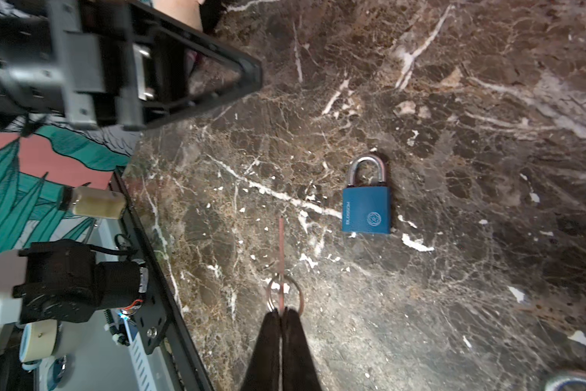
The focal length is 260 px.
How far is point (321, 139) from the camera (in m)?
0.259
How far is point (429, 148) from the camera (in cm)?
19.5
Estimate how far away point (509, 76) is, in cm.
17.3
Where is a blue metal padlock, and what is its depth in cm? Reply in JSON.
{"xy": [366, 202], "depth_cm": 20.4}
